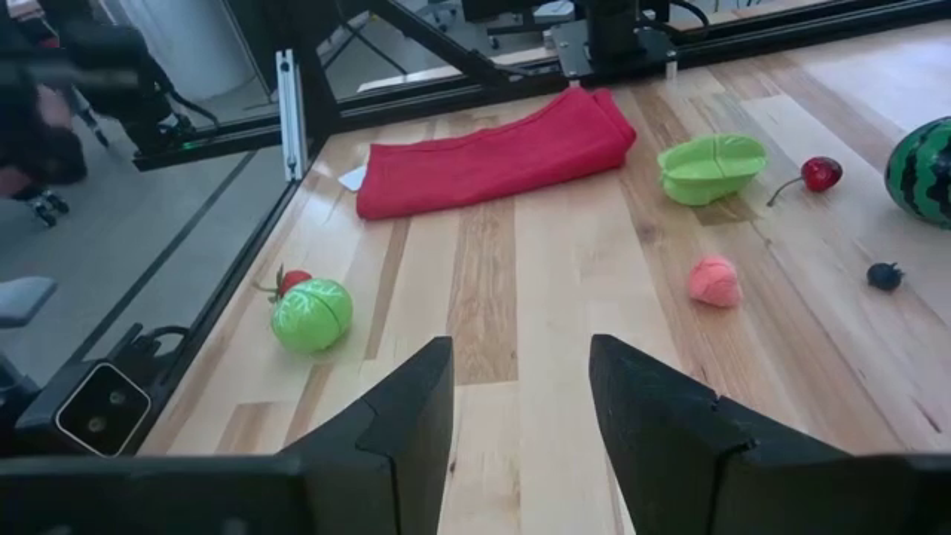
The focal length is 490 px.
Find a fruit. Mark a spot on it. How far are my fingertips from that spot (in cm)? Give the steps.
Where the fingertips would meet: at (525, 353), depth ≈ 10.9 cm
Fruit: at (919, 162), depth ≈ 27.4 cm
Forward = object depth - fingertip depth = 27.4 - 10.9 = 16.5 cm
Right of the fingertips ≈ 24.1 cm
Down from the fingertips ≈ -8.0 cm
Distance = √(forward² + right² + down²) = √(16.5² + 24.1² + (-8.0)²) = 30.3 cm
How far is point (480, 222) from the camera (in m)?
0.40
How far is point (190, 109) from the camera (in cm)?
65.1
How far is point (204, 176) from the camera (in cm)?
273.1
